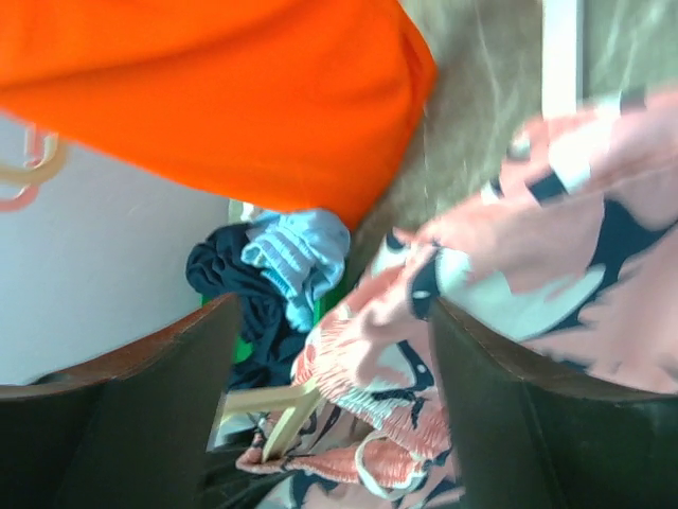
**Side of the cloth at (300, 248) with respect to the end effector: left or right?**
Left, that's it.

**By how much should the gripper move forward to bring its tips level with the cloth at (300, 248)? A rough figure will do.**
Looks like 0.23 m.

